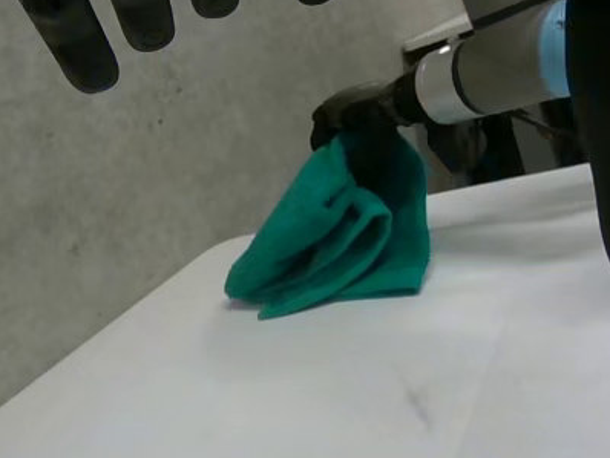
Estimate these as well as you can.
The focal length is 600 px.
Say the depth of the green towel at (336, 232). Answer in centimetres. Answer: The camera is 60.9 centimetres from the green towel at (336, 232).
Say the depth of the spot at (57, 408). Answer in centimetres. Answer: The camera is 59.7 centimetres from the spot at (57, 408).
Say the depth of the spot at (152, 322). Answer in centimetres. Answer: The camera is 72.7 centimetres from the spot at (152, 322).
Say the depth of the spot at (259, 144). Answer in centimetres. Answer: The camera is 111.2 centimetres from the spot at (259, 144).
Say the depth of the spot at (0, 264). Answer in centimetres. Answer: The camera is 69.6 centimetres from the spot at (0, 264).
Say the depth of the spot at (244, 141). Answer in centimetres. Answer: The camera is 108.1 centimetres from the spot at (244, 141).
